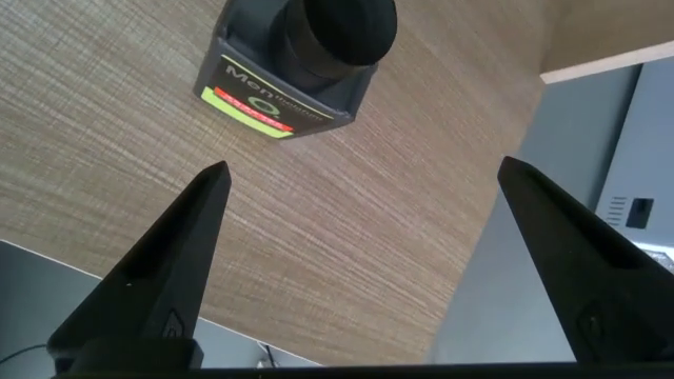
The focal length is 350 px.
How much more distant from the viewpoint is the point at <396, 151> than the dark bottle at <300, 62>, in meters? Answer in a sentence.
The difference in camera distance, the point at <396, 151> minus the dark bottle at <300, 62>, is 0.146m.
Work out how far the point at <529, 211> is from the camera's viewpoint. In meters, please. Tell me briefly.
The point at <529, 211> sits 0.105m from the camera.
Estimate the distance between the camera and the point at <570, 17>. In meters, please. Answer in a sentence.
The estimated depth of the point at <570, 17> from the camera is 0.328m.
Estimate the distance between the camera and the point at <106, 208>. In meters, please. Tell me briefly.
The point at <106, 208> is at a depth of 0.181m.
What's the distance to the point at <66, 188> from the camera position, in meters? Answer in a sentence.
The point at <66, 188> has a depth from the camera of 0.172m.
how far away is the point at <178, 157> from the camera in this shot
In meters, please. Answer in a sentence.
Relative to the camera, the point at <178, 157> sits at a depth of 0.194m.
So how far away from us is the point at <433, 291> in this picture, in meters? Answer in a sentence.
The distance between the lens and the point at <433, 291> is 0.290m.
